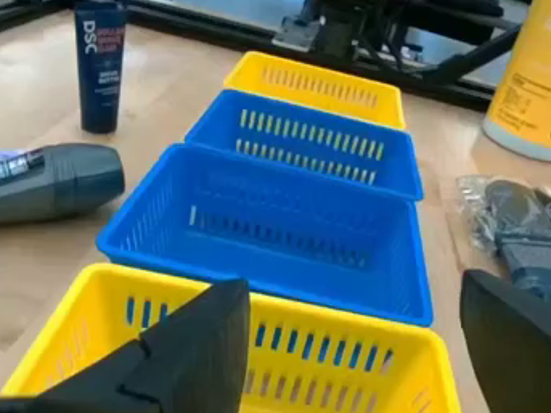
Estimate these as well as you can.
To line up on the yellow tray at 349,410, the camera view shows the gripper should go down.
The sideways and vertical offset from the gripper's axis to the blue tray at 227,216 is 6 centimetres to the left and 7 centimetres down.
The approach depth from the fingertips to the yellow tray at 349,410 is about 8 centimetres.
